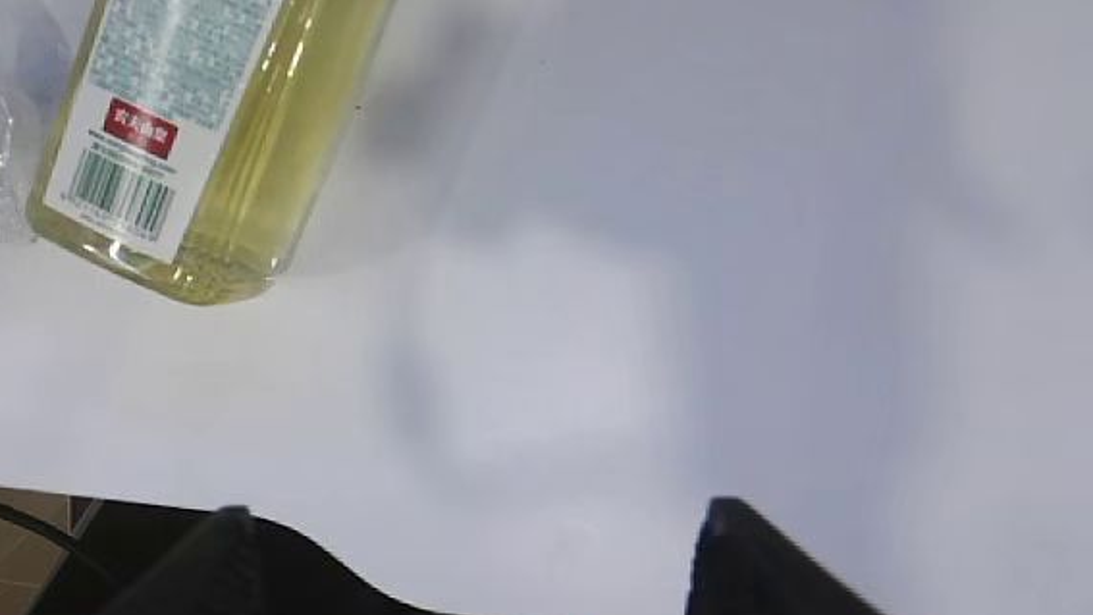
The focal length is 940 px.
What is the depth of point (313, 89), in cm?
24.7
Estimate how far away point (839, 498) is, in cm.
28.3
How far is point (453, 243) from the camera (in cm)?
29.0
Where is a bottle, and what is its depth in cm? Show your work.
Position in the image: (238, 18)
Opposite edges: (92, 21), (346, 118)
Size in the image = sqrt((346 - 92)^2 + (118 - 21)^2) = 272 px
Physical size: about 7.0 cm
Depth = focal length * physical size / size in the image = 940 * 7.0 / 272 = 24.2 cm
